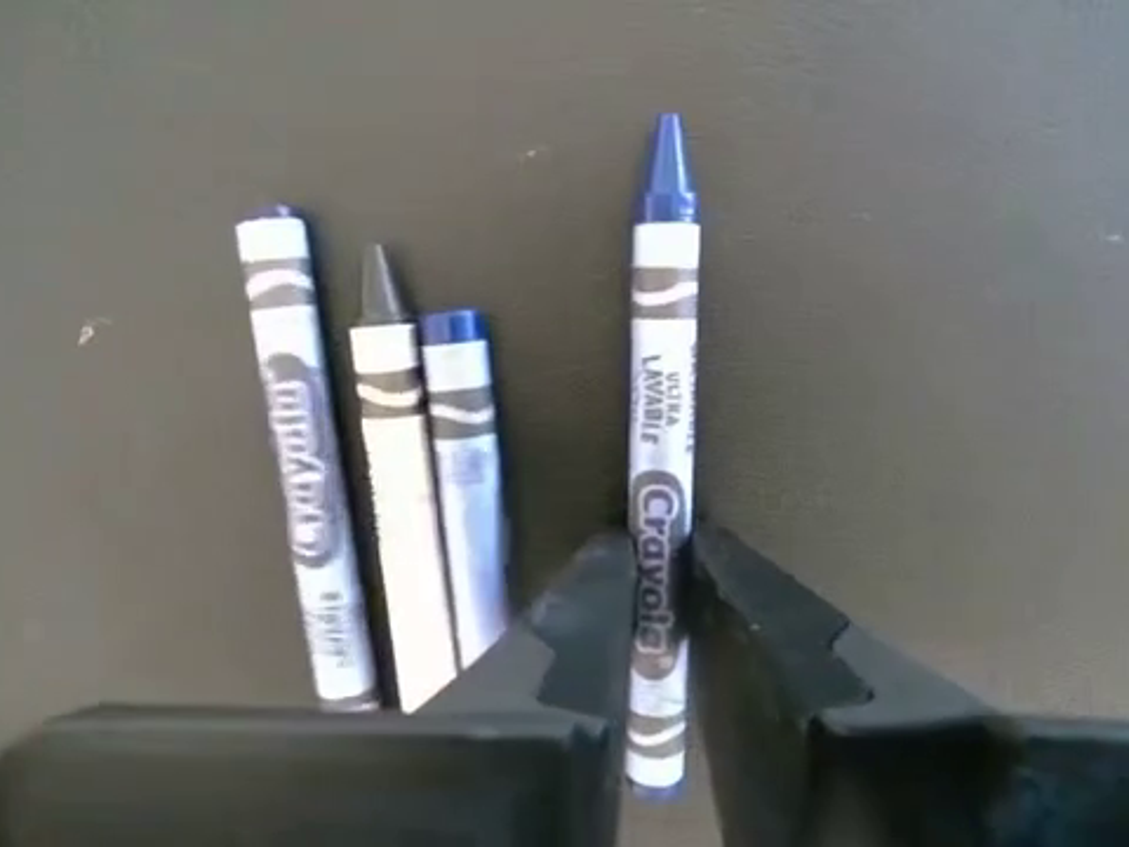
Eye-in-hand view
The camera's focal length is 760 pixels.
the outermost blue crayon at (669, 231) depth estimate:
9cm
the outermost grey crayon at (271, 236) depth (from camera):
10cm
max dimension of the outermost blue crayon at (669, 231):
9cm
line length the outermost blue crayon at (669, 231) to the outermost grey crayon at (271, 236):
5cm
